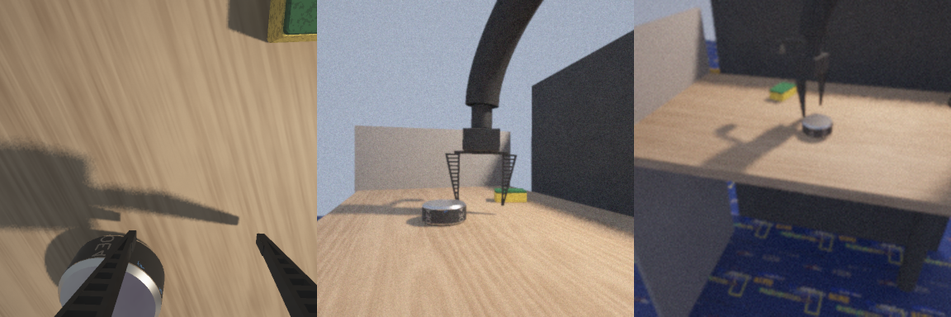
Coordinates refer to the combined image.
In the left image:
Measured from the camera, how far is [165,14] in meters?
0.15

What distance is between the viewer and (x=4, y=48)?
0.545ft

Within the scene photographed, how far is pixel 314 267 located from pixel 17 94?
0.28 metres

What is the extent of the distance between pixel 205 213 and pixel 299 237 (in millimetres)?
82

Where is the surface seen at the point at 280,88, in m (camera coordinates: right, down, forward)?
(0.083, -0.048, 0.150)

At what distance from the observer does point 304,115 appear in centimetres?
15.3

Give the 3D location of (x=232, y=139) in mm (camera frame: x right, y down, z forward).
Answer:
(55, -14, 165)

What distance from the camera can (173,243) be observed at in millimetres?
200

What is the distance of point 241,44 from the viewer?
5.70 inches

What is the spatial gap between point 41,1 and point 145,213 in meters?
0.17

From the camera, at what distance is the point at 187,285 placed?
21.3cm

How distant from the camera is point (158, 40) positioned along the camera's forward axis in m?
0.15

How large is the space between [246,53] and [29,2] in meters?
0.15

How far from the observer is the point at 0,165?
19.6 centimetres

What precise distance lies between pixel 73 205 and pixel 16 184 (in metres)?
0.05

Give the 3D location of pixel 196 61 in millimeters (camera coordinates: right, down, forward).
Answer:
(26, -65, 152)

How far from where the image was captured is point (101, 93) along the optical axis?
0.17 metres
